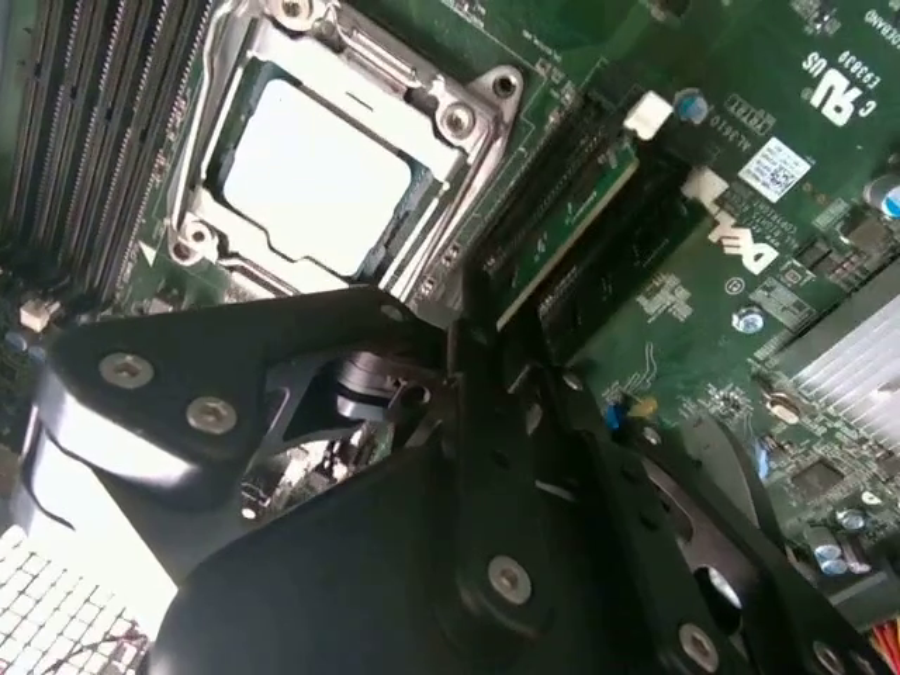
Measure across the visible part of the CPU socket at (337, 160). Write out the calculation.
Physical size ≈ 7.8 cm
Edges: (193, 116), (472, 202)
Size in the image = √((472 - 193)² + (202 - 116)²) = 292 px
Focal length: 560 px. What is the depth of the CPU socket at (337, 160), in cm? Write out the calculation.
Depth = focal length × physical size / size in the image = 560 × 7.8 / 292 = 15.0 cm
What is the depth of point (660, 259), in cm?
12.6
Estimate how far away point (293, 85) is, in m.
0.138
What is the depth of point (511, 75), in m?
0.134
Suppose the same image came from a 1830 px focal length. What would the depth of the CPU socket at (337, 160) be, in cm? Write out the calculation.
Depth = focal length × physical size / size in the image = 1830 × 7.8 / 292 = 48.9 cm
